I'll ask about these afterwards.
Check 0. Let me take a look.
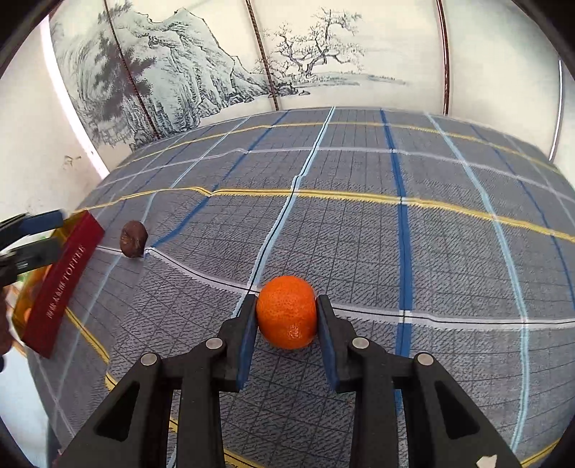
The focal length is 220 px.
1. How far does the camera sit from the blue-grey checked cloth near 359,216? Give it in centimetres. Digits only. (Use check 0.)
17.7
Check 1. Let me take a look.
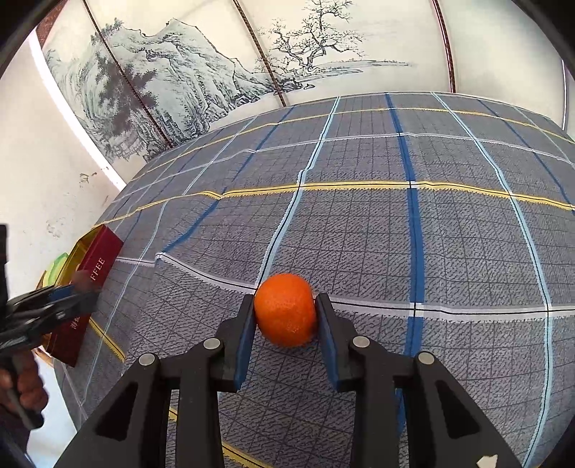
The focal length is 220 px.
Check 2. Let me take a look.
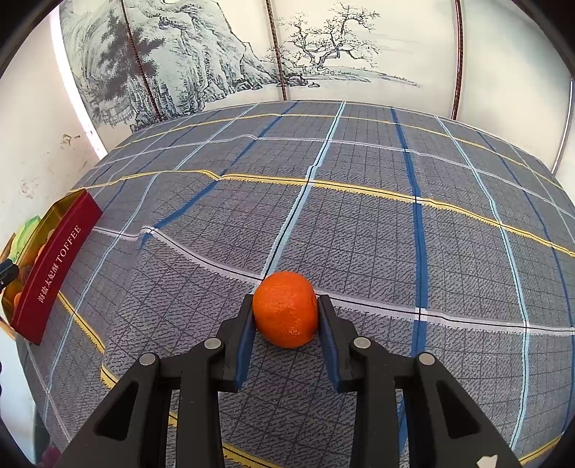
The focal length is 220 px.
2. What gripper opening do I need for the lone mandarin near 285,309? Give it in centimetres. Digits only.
3.1
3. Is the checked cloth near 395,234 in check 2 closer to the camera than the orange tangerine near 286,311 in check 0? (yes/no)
no
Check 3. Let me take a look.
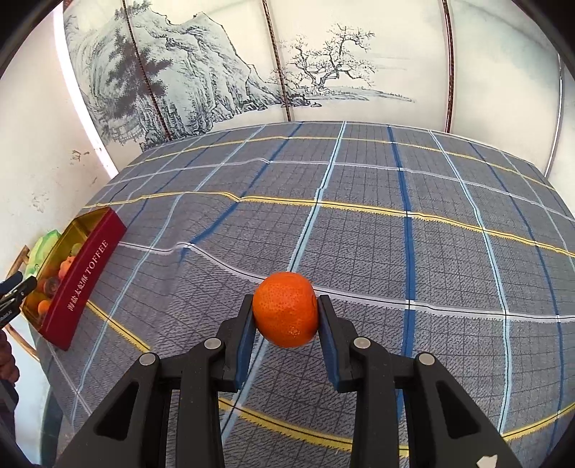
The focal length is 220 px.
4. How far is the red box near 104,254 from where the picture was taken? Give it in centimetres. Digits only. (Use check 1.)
26.3
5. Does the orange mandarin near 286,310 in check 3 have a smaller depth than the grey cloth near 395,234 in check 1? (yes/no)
yes
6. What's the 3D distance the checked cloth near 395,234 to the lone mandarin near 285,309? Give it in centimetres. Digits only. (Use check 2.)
10.9
